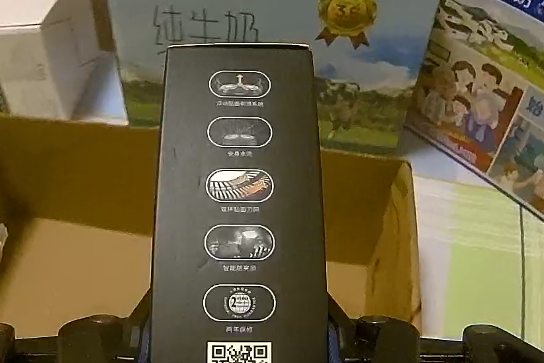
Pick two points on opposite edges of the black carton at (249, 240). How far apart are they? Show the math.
Physical size ≈ 4.0 cm
Opposite edges: (155, 240), (323, 240)
Size in pixels = 323 − 155 = 168 px
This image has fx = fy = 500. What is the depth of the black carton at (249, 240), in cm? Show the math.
Distance = focal length × physical size / size in pixels = 500 × 4.0 / 168 = 11.9 cm
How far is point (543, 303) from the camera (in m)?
0.371
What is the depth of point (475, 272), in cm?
39.7
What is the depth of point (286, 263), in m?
0.112
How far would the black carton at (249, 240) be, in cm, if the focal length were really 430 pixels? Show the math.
Distance = focal length × physical size / size in pixels = 430 × 4.0 / 168 = 10.2 cm
